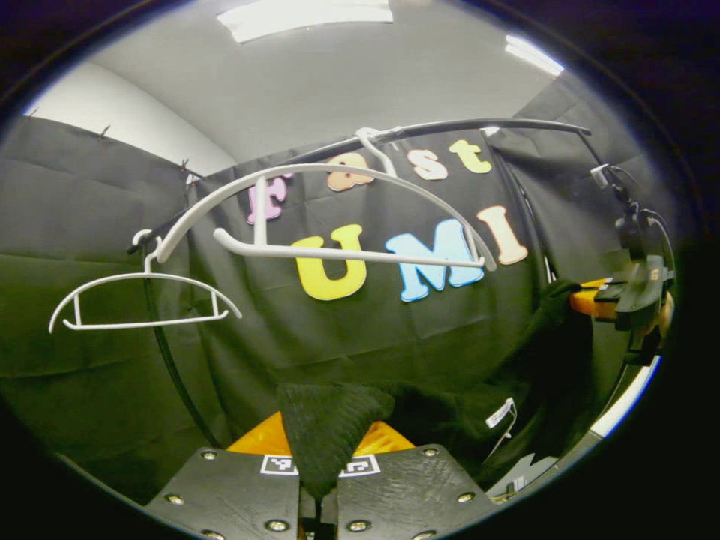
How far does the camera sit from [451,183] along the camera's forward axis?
1045 millimetres

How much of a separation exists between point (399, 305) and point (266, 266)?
62.7cm

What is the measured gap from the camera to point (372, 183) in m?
1.095

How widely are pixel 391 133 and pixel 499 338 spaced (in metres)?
1.049

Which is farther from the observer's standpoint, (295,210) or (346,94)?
(346,94)

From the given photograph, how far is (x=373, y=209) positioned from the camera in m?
1.073

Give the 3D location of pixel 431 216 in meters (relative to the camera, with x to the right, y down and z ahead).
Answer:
(0.333, -0.274, 1.040)

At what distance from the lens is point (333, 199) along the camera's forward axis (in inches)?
43.35

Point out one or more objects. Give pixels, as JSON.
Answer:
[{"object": "hanger", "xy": [319, 217]}, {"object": "garment", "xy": [327, 424]}]

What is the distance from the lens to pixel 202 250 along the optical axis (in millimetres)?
1061

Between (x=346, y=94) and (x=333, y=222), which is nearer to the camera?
(x=333, y=222)

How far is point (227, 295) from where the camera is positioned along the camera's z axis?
1014 mm

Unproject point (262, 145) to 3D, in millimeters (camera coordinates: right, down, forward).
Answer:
(-1010, -1593, 2159)

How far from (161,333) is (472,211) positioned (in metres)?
1.228

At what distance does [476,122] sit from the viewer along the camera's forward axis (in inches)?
10.24

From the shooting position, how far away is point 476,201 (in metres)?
1.019

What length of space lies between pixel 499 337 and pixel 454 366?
259 mm
